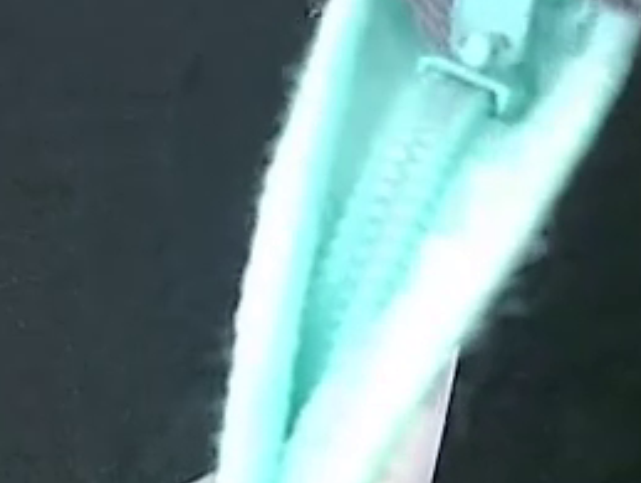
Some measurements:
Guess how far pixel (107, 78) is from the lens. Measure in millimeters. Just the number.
333
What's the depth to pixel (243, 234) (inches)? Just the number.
11.9
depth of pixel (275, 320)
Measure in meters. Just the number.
0.113
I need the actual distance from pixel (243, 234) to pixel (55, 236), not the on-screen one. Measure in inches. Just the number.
2.2
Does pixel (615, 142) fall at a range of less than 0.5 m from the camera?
yes
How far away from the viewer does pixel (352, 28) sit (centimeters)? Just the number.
12.6
